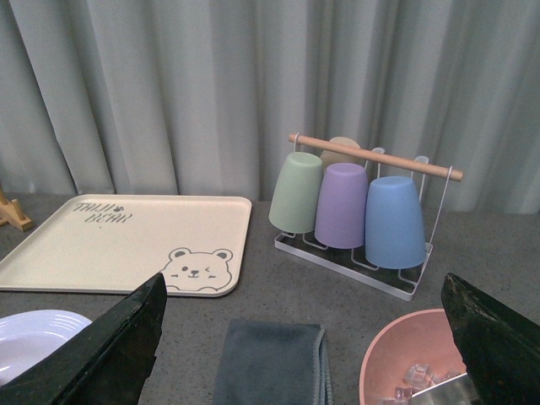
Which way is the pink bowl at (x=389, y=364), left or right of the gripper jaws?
right
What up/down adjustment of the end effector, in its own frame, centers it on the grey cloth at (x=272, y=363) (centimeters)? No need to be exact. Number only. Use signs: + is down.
27
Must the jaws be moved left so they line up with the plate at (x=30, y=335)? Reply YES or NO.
YES
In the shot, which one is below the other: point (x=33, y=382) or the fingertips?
point (x=33, y=382)
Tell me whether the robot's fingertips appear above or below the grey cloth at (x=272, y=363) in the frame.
above
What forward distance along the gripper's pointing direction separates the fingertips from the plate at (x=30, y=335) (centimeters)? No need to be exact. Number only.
18
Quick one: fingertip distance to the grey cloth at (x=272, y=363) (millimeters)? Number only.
315
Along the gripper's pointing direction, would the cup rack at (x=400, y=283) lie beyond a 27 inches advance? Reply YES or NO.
NO
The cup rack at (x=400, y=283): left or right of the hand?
right
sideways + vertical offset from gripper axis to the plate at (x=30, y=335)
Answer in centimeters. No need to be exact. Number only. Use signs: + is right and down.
-29, 25
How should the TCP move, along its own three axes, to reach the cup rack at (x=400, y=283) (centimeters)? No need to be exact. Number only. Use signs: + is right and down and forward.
18, 27, 29
